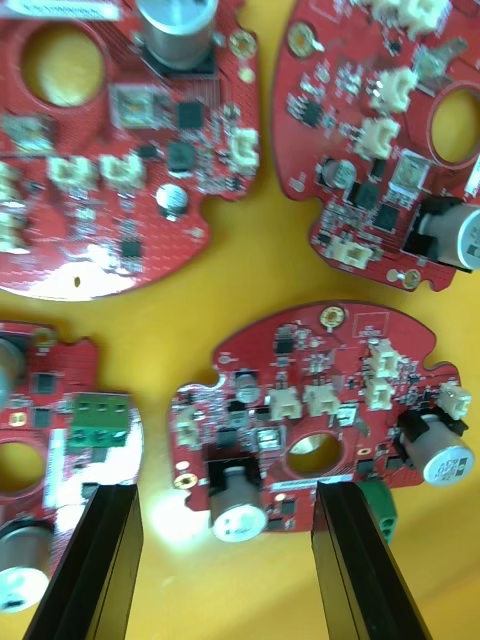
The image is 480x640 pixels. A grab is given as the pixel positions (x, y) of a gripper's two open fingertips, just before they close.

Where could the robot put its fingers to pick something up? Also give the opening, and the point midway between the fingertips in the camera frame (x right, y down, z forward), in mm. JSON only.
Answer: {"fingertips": [[94, 462], [111, 370]], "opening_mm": 31, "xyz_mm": [-36, 31, 111]}

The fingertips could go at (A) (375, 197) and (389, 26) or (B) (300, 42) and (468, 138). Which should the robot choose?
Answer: B

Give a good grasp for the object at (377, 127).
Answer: [[331, 95], [428, 136]]

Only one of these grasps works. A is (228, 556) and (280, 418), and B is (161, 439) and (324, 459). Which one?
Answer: A

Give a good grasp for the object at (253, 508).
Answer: [[170, 508], [294, 469]]

